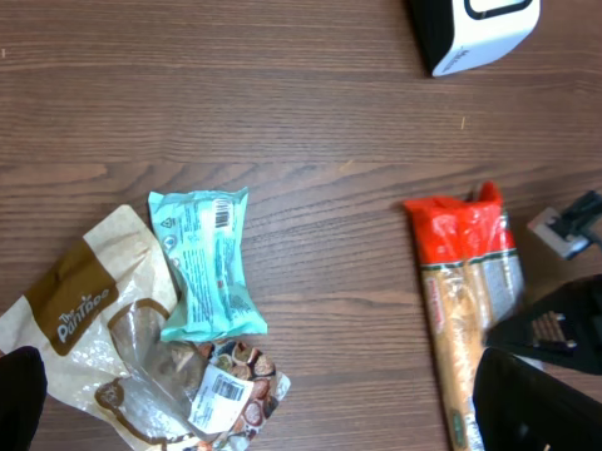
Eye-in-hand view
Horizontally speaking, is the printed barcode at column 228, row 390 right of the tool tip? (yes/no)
No.

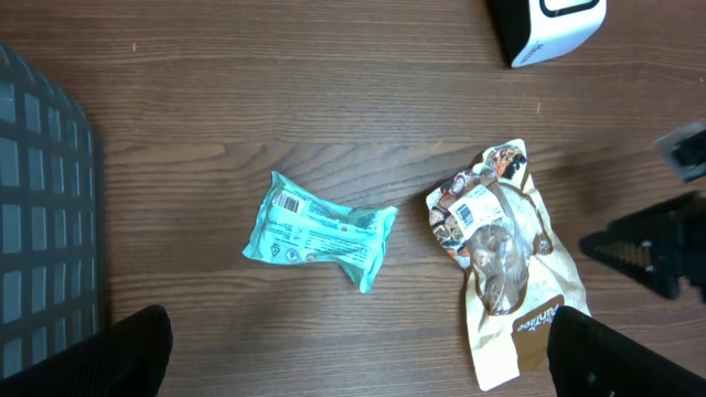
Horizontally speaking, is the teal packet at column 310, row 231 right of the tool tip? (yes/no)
No.

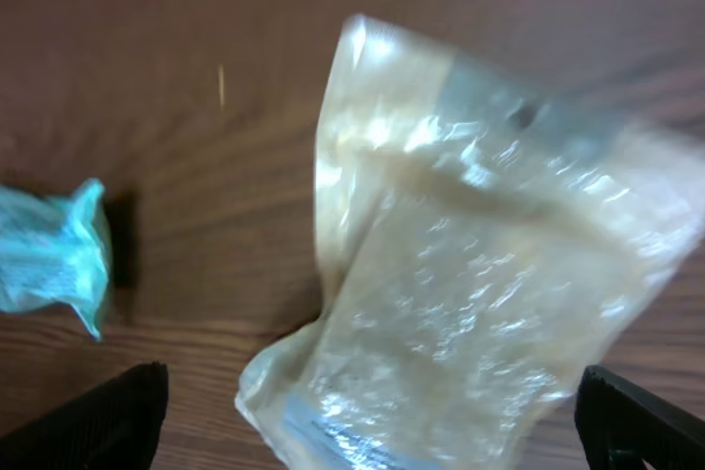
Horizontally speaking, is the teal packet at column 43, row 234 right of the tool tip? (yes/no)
No.

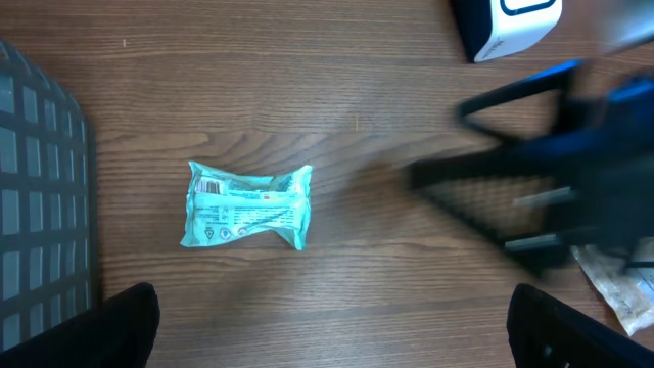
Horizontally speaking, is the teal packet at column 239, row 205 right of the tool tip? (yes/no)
No.

